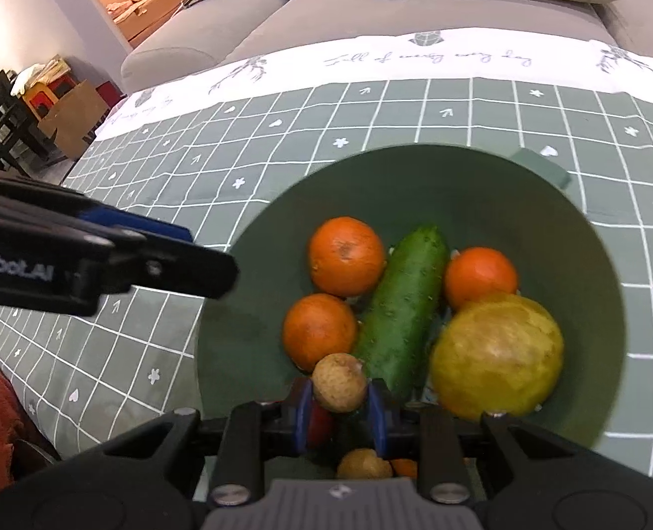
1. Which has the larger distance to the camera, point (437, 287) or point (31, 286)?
point (437, 287)
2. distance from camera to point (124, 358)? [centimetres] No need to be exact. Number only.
29
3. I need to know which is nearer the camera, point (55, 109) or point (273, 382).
point (273, 382)
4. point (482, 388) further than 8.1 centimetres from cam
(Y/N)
Y
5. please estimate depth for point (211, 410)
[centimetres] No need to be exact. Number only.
15
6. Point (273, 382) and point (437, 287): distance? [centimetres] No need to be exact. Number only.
11
